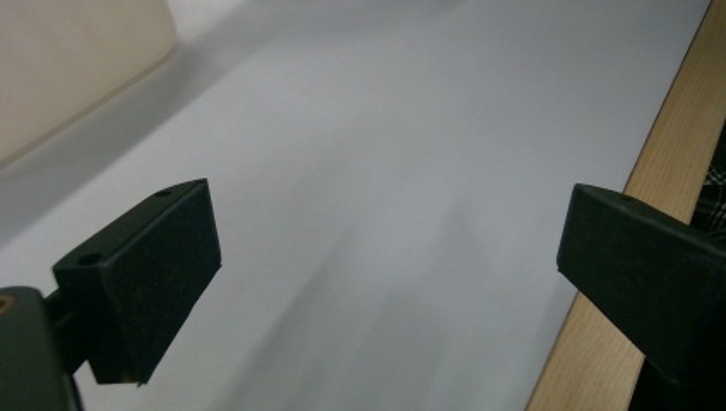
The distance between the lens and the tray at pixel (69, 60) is 160 mm.
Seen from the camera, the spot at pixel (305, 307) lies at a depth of 133 mm.
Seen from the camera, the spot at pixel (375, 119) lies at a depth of 182 mm.
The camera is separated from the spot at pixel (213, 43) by 213 mm.
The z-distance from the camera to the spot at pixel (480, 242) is 147 mm.
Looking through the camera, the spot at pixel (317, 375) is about 121 mm away.
